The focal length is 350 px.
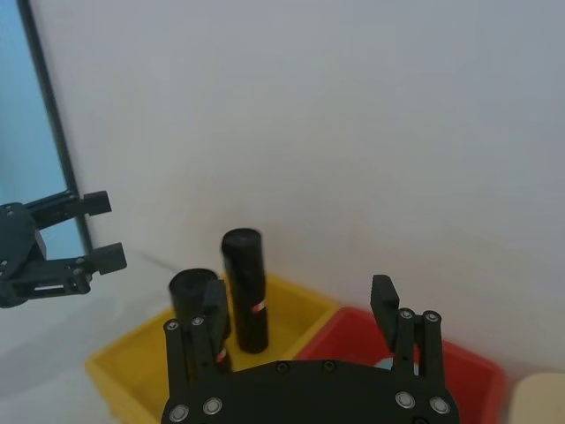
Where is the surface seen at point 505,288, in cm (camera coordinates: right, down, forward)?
(21.0, 7.2, 32.6)

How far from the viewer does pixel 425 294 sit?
37.8cm

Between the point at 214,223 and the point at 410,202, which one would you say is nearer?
the point at 410,202

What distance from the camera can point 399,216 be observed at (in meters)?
0.37

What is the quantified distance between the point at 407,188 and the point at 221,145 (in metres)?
0.26

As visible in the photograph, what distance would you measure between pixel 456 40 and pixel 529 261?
0.20 metres

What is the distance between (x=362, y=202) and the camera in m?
0.39

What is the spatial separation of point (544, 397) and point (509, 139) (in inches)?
9.03

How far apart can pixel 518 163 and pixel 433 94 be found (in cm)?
9.4

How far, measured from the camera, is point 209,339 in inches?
5.35

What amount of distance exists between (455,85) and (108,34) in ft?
1.68

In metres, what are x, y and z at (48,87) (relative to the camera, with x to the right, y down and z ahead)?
(-0.474, -0.252, 0.690)

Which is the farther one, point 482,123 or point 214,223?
point 214,223

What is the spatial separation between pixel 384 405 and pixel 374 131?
29.9cm

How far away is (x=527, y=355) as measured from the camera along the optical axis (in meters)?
0.33

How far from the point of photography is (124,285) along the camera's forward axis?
58.3 cm

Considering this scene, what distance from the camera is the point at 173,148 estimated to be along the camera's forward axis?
0.54m

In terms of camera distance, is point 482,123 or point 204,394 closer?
point 204,394

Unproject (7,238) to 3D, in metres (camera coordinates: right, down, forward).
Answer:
(-0.173, 0.017, 0.215)

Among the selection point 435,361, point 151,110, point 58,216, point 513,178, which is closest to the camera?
point 435,361

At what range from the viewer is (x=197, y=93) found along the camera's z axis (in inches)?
18.65

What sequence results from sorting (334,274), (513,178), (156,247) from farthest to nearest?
(156,247) > (334,274) > (513,178)

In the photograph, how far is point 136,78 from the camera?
533mm
